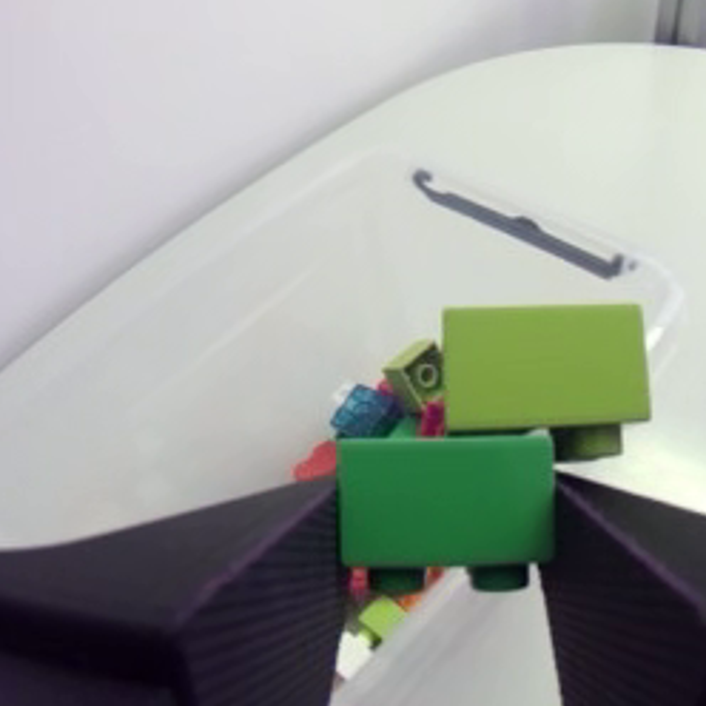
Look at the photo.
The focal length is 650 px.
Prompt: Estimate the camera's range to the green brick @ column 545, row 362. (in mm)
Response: Roughly 94 mm

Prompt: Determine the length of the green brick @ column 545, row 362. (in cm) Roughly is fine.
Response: Roughly 3 cm

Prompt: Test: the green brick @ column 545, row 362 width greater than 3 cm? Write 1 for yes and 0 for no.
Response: 0

